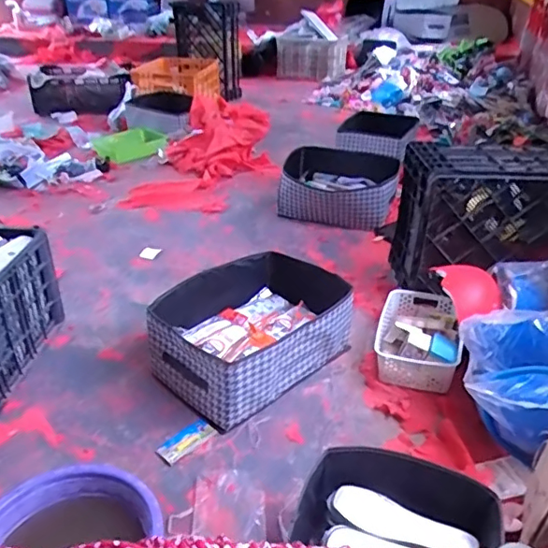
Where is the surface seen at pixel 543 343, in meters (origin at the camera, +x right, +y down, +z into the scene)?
(0.503, 0.130, 1.010)

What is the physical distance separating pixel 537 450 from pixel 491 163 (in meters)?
0.762

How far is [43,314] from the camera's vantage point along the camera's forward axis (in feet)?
4.721

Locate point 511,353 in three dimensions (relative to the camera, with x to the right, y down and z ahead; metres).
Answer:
(0.456, 0.154, 1.042)

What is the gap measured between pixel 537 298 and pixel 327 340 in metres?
0.523

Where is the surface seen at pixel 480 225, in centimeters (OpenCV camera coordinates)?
(56.2, -13.1, 147.8)

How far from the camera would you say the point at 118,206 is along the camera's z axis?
2291 mm

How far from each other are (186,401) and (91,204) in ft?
4.360

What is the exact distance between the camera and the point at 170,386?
1.236 m

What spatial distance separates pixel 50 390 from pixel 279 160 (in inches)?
67.81

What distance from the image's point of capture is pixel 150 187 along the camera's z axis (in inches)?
96.66

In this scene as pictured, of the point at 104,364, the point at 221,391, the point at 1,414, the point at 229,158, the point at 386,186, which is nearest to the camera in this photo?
the point at 221,391

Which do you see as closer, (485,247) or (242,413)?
(242,413)

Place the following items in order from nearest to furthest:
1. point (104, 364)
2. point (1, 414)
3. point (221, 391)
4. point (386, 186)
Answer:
point (221, 391) → point (1, 414) → point (104, 364) → point (386, 186)

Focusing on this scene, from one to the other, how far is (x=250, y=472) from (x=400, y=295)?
0.673 m

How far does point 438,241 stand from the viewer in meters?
1.467

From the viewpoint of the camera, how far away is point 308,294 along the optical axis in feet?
4.568

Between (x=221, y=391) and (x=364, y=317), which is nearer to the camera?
(x=221, y=391)

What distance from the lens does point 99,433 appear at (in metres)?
1.178

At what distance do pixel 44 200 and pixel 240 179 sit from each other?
0.861 m

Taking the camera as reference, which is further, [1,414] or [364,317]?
[364,317]

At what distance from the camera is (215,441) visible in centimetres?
114.5

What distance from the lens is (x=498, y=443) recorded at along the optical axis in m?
1.132
